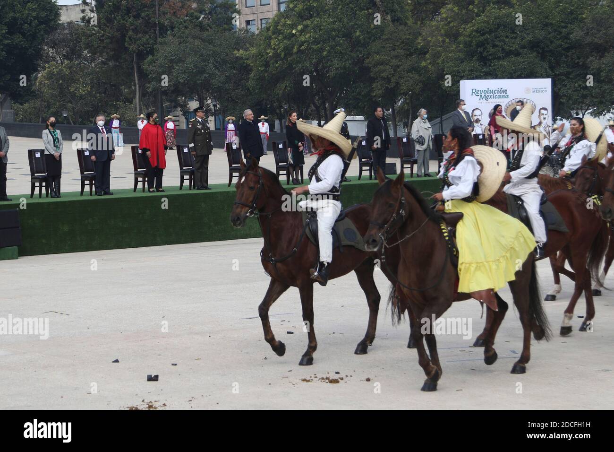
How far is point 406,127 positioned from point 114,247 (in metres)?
41.8

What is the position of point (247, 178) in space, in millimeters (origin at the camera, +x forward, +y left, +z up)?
(8430, 596, 482)

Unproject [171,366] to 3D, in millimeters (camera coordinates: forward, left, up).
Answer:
(8438, 1368, -1411)

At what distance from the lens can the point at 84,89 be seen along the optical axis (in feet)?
195

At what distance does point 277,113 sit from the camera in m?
60.0

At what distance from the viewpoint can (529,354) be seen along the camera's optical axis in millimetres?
8070

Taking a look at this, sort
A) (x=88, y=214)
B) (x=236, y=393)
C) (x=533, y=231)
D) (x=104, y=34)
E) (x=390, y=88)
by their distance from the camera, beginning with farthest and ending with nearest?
(x=104, y=34) > (x=390, y=88) > (x=88, y=214) > (x=533, y=231) > (x=236, y=393)

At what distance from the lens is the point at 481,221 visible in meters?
7.97

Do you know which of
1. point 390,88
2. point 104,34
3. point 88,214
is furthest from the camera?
point 104,34

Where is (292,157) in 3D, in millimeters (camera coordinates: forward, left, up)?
(21609, 372, 1761)

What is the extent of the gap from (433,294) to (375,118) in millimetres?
14584

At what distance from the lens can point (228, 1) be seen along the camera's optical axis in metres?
70.1

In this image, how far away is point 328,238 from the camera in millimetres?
8750

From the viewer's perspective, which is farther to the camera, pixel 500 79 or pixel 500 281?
pixel 500 79

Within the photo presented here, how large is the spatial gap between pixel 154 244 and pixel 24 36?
4838 centimetres

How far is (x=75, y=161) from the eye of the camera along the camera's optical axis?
128ft

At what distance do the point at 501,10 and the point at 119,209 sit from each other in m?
30.9

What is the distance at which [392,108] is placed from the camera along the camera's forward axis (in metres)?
52.5

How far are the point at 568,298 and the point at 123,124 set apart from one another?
171ft

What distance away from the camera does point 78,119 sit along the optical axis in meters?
60.2

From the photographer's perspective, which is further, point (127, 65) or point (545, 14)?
point (127, 65)

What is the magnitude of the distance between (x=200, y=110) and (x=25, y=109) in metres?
45.6
